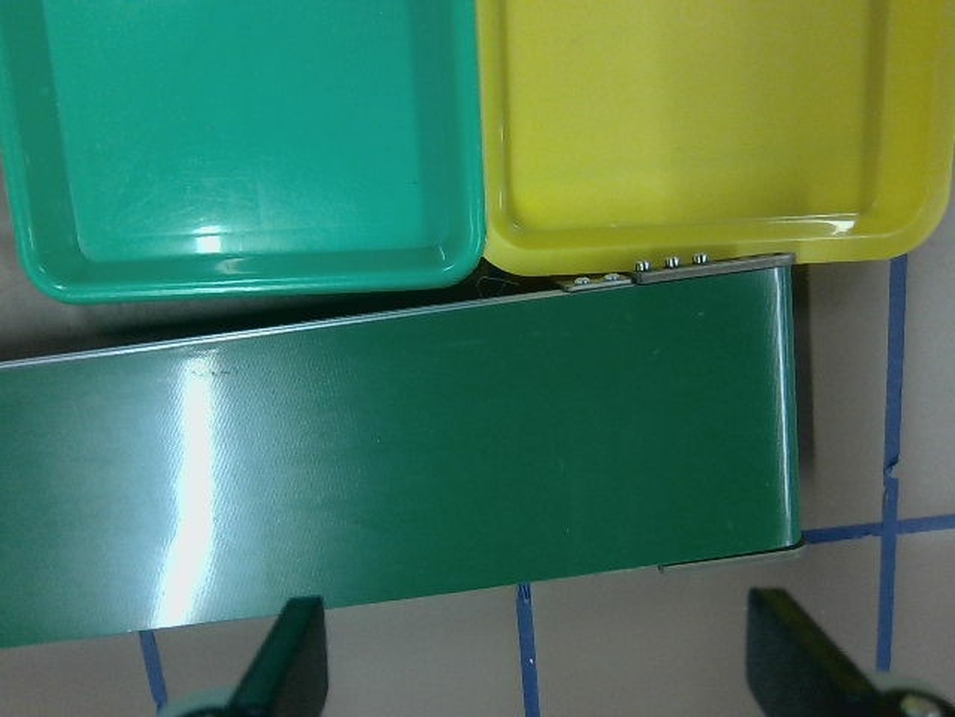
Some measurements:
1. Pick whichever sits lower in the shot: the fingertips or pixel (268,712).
pixel (268,712)
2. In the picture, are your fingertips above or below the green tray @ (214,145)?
below
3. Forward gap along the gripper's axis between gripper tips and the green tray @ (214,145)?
approx. 240 mm
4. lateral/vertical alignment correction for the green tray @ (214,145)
left 160 mm; up 150 mm
